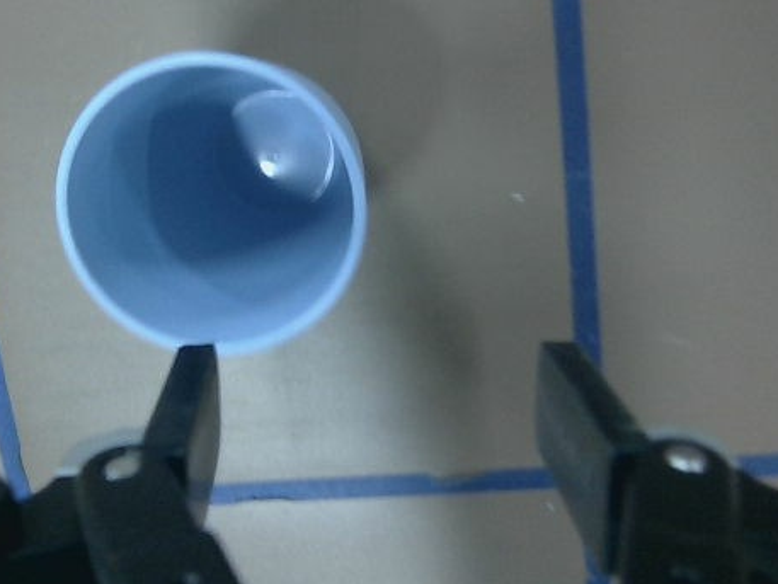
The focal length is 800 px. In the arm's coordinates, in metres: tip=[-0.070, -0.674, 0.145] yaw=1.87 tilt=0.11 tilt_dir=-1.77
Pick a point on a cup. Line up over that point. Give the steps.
Cup: at (211, 206)
Going straight down, the gripper lands at: (396, 230)
Offset right in the image ≈ -0.065 m
Offset up in the image ≈ 0.013 m
Image right, in the arm's axes = (cos(yaw), sin(yaw)) = (cos(1.87), sin(1.87)) = (-0.295, 0.956)
Image up, in the arm's axes = (-sin(yaw), cos(yaw)) = (-0.956, -0.295)
Move = offset right × image right + offset up × image up = -0.065 × (-0.295, 0.956) + 0.013 × (-0.956, -0.295) = (0.007, -0.066) m
Target = tip + move = (-0.070, -0.674) + (0.007, -0.066) = (-0.063, -0.740) m
Length of the move = √(0.007² + (-0.066)²) = 0.066 m
Lined up to begin with (within 0.02 m)? 0.066 ≥ 0.02, so no
